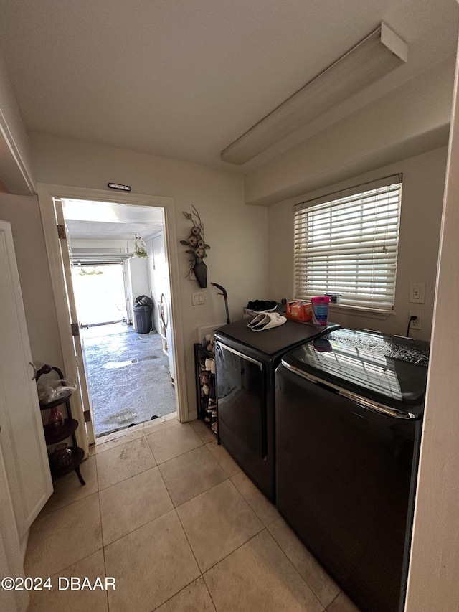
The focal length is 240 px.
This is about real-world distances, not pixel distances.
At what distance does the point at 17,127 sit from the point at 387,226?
2191 millimetres

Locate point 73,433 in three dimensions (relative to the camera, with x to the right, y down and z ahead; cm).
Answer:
(-120, 98, 187)

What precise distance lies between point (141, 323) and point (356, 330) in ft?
18.1

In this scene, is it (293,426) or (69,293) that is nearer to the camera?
(293,426)

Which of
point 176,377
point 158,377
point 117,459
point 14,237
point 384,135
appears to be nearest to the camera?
point 384,135

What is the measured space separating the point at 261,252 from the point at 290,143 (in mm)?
1021

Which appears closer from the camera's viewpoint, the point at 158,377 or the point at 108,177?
the point at 108,177

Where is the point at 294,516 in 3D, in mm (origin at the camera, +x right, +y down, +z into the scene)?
(359, 1162, 1340)

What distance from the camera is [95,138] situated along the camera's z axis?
171 cm

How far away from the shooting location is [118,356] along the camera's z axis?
4508 mm

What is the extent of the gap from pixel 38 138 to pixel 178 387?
219 centimetres

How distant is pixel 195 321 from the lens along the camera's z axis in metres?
2.34

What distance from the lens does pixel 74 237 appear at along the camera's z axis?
5.50 m

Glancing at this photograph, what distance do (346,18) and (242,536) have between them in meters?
2.49

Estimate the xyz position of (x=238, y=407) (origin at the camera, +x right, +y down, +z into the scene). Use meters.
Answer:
(0.06, 0.71, 1.69)

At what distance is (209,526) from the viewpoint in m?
1.43

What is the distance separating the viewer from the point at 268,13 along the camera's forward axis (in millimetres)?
913

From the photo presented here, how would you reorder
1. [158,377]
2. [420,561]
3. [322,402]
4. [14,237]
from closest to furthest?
[420,561] < [322,402] < [14,237] < [158,377]

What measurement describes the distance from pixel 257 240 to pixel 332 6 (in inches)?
68.3

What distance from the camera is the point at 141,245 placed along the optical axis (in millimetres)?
5902

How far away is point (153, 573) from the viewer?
1.22 metres

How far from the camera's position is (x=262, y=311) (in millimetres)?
2283

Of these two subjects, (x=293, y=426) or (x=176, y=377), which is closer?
(x=293, y=426)
